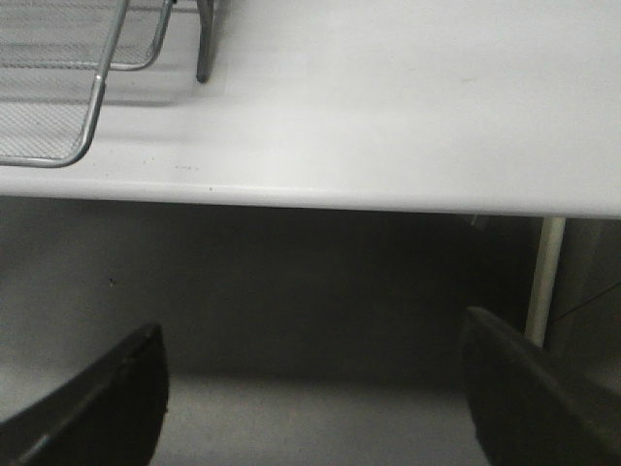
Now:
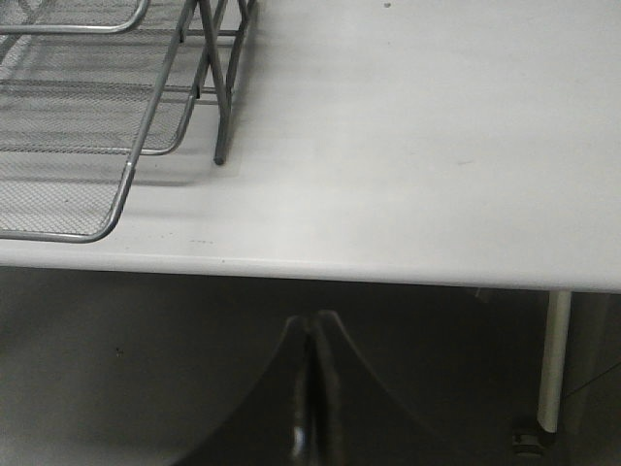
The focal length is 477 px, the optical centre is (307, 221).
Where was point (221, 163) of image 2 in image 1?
[205, 81]
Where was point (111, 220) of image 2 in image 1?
[83, 143]
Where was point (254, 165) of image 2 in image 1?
[241, 83]
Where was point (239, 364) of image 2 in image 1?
[233, 292]
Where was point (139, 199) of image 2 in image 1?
[117, 121]
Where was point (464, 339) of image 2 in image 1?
[456, 265]
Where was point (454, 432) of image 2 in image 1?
[443, 353]
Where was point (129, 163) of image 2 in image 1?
[98, 77]
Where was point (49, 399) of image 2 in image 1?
[46, 327]
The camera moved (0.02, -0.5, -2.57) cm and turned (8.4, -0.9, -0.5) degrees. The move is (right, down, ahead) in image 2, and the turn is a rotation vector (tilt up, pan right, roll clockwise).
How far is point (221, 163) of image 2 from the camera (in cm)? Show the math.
In image 1: (205, 81)
Lens distortion: small
Without the rotation = (205, 81) rotated by (-8.4, 0.9, 0.5) degrees = (217, 154)
Parallax in y = 154 − 163 = -9 px, too small to triangulate
Depth ≈ 48.0 cm
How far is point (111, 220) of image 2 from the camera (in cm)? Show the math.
In image 1: (83, 143)
Lens distortion: small
Without the rotation = (83, 143) rotated by (-8.4, 0.9, 0.5) degrees = (95, 212)
Parallax in x = 95 − 111 = -16 px
Pixels from centre = 95 − 307 = -212 px
Depth = (focal length × move right − pixels from centre × move ahead) / parallax = (477 × 0.02 − (-212) × (-2.57)) / (-16) = (9.54 − 544.84) / (-16) = -535.3 / (-16) = 33.5 cm
